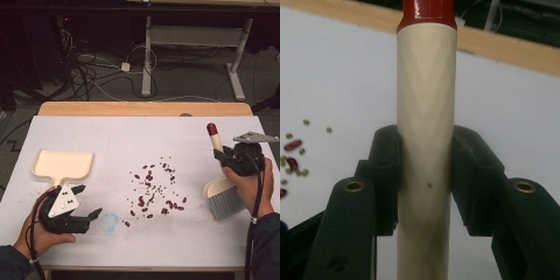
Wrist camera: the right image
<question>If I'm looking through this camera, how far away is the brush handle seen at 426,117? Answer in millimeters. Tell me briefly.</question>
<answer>89 mm, roughly.</answer>
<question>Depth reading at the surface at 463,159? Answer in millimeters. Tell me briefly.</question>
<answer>Depth: 85 mm.</answer>
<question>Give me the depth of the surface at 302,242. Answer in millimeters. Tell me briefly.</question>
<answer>About 65 mm.</answer>
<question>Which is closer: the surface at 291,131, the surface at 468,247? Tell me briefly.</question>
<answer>I'd say the surface at 468,247.</answer>
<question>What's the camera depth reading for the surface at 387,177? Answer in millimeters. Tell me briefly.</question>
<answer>Its depth is about 75 mm.</answer>
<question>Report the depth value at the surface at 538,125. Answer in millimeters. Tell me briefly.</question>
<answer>Around 264 mm.</answer>
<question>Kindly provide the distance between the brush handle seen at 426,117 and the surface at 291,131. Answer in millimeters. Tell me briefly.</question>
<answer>Around 200 mm.</answer>
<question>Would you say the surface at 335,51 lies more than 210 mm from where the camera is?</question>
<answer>Yes</answer>
